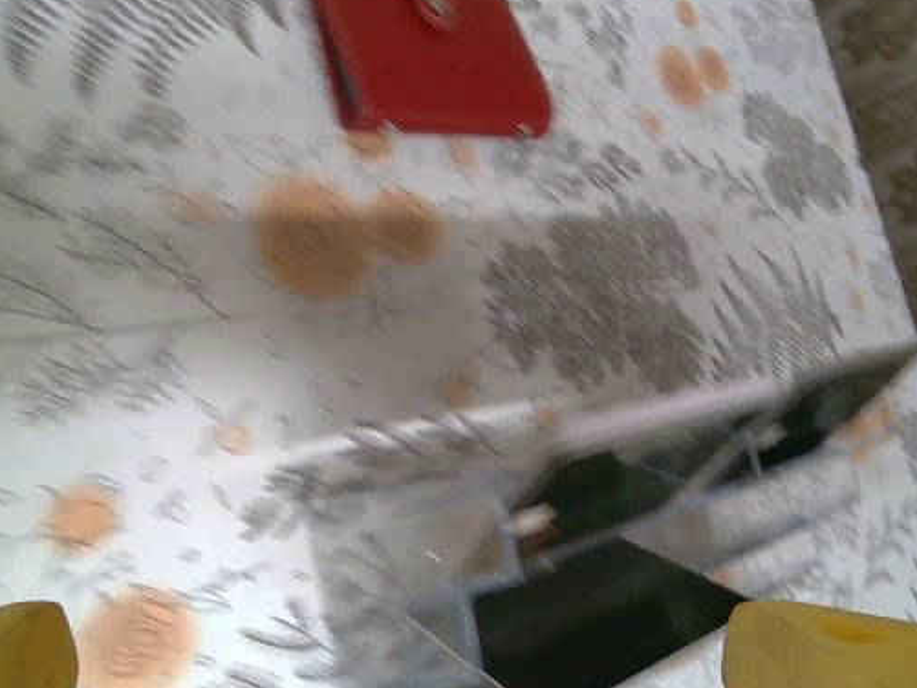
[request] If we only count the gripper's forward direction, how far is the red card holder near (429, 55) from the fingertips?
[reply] 0.243 meters
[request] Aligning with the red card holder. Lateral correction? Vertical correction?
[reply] 0.004 meters to the right and 0.060 meters up
